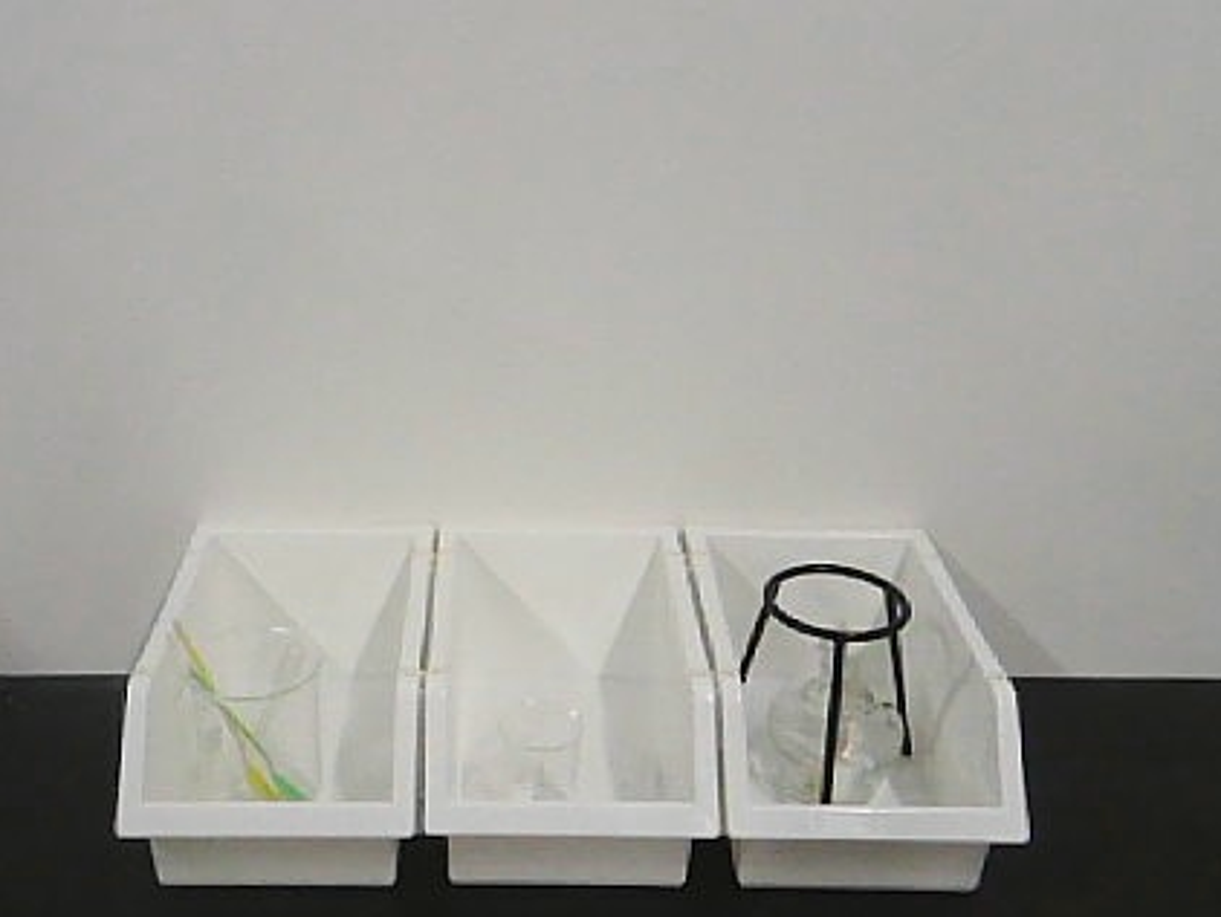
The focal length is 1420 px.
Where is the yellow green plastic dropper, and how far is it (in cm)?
(264, 770), 84.0 cm
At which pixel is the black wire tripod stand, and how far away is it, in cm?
(834, 603), 92.0 cm
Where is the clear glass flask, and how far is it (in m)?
(794, 687), 0.947 m
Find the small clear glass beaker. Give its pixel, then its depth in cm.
(536, 736), 88.5 cm
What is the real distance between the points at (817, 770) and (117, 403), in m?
0.480
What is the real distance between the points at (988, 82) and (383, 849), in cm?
54.6
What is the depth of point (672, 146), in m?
0.823
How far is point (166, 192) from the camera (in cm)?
83.3
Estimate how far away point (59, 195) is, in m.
0.838
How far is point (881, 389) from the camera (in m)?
0.878
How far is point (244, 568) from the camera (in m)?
0.920
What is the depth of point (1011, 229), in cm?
84.7
